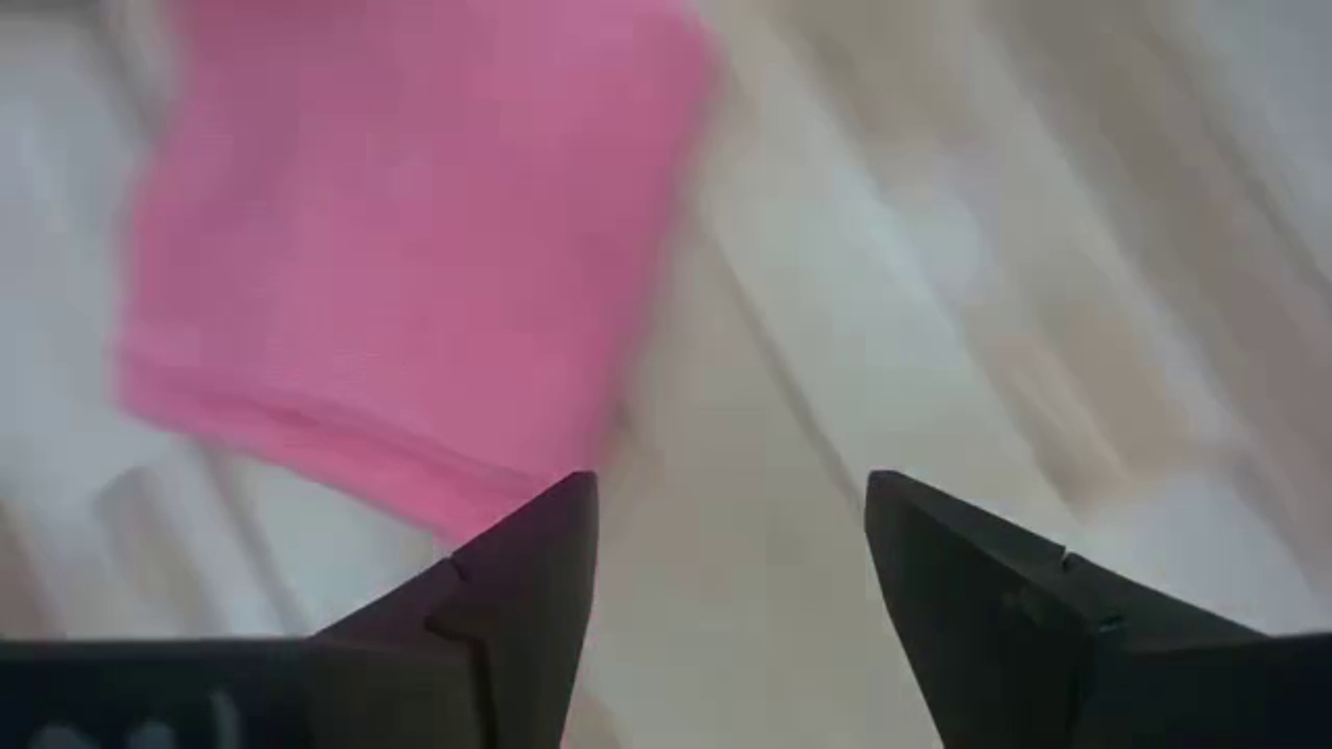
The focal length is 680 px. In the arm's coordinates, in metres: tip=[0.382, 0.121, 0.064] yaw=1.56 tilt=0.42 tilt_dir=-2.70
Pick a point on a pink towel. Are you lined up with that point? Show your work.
Pink towel: pixel (396, 248)
Spot straight below the gripper: (761, 450)
Offset right in the image ~ -0.109 m
Offset up in the image ~ 0.059 m
Image right, in the arm's axes = (cos(yaw), sin(yaw)) = (cos(1.56), sin(1.56)) = (0.011, 1.000)
Image up, in the arm's axes = (-sin(yaw), cos(yaw)) = (-1.000, 0.011)
Move = offset right * image right + offset up * image up = -0.109 * (0.011, 1.000) + 0.059 * (-1.000, 0.011) = (-0.060, -0.108) m
New position = tip + move = (0.382, 0.121) + (-0.060, -0.108) = (0.322, 0.013) m
Length of the move = sqrt((-0.060)**2 + (-0.108)**2) = 0.124 m
Lined up (within 0.02 m)? 0.124 >= 0.02, so no
